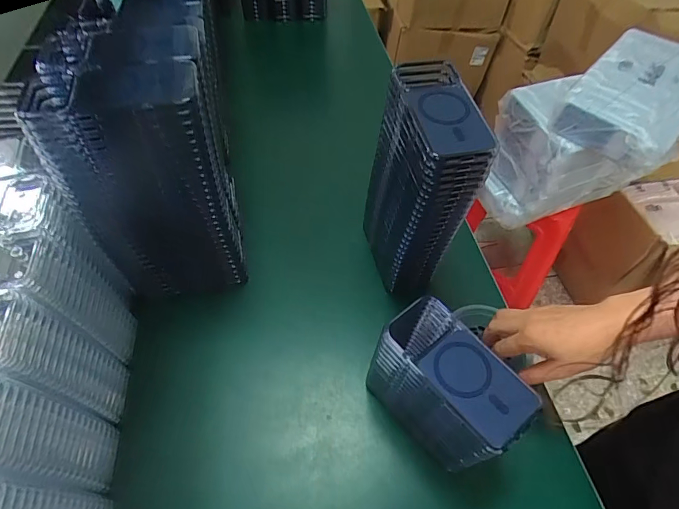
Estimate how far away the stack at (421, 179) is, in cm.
54.2
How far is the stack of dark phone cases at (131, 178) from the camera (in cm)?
53.9
